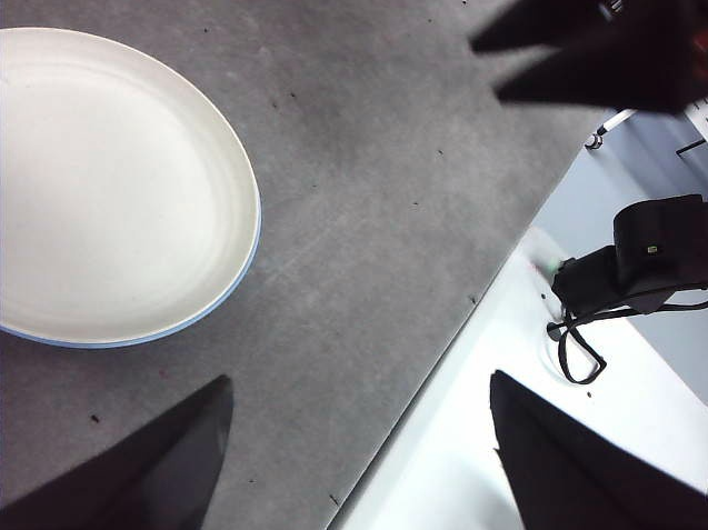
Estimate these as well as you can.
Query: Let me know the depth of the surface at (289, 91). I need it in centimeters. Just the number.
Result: 44.5
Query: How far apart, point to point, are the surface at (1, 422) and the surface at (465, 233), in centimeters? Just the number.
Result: 39.2
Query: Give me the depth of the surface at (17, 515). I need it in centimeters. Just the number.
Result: 7.0
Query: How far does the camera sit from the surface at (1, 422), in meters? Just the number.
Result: 0.265
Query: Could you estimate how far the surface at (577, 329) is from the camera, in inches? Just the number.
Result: 20.9
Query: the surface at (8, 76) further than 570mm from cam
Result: No.
